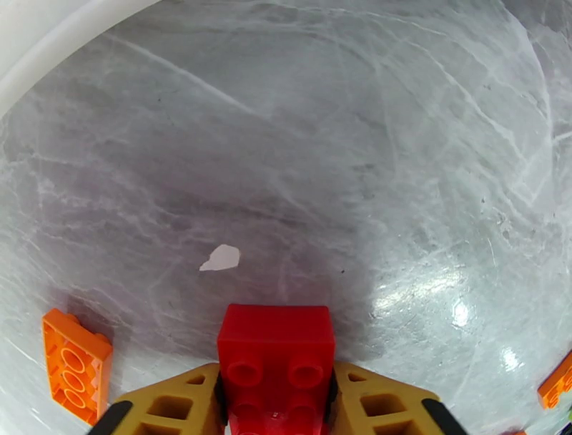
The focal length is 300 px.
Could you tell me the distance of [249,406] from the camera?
2.88 inches

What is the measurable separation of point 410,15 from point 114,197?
0.11 meters

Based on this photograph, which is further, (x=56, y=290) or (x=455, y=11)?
(x=56, y=290)

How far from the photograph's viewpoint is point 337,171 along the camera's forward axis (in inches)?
3.13

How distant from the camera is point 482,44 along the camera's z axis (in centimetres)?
6.4

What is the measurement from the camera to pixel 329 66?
0.07 m

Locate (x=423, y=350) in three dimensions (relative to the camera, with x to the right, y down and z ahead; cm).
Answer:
(5.5, 4.6, 9.6)

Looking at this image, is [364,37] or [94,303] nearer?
[364,37]

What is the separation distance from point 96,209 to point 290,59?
0.249 ft

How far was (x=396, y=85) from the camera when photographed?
2.82 inches

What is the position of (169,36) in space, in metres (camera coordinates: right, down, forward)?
(-0.032, -0.056, 0.069)

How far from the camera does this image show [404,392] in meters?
0.07

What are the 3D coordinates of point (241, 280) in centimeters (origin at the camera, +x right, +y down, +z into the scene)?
(-1.1, 1.6, 8.9)

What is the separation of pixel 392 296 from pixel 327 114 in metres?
0.06

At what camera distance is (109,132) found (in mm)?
78

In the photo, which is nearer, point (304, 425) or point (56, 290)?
point (304, 425)

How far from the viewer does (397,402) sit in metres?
0.06

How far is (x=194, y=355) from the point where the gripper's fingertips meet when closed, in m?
0.03

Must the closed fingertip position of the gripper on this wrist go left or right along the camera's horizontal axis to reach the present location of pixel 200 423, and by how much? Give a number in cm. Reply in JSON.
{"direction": "left", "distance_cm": 2.0}

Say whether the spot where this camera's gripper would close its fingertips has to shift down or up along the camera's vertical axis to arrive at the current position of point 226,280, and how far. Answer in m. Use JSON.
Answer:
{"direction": "up", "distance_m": 0.032}

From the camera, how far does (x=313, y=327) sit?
0.264 ft

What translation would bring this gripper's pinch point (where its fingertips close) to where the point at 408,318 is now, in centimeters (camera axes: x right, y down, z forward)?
(4.2, -1.7, 0.1)

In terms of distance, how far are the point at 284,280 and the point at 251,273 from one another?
0.01 m

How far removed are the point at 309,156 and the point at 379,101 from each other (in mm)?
25

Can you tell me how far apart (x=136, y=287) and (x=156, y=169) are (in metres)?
0.04
